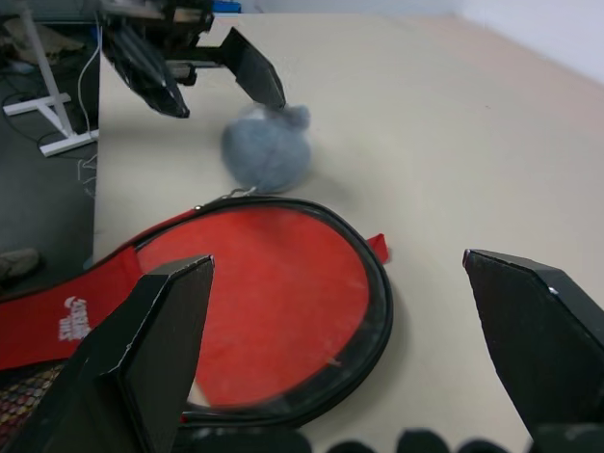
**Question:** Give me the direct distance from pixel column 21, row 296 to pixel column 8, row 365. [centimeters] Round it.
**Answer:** As the crow flies, pixel column 21, row 296 to pixel column 8, row 365 is 5 cm.

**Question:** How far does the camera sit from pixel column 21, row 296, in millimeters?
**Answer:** Pixel column 21, row 296 lies at roughly 229 mm from the camera.

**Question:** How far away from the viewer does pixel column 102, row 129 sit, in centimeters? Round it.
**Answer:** From the lens, pixel column 102, row 129 is about 40 cm away.

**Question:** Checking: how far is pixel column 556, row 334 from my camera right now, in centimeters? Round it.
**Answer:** The depth of pixel column 556, row 334 is 7 cm.

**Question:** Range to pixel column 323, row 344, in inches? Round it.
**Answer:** Seen from the camera, pixel column 323, row 344 lies at a depth of 9 in.

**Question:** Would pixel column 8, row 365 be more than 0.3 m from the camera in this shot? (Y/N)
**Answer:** N

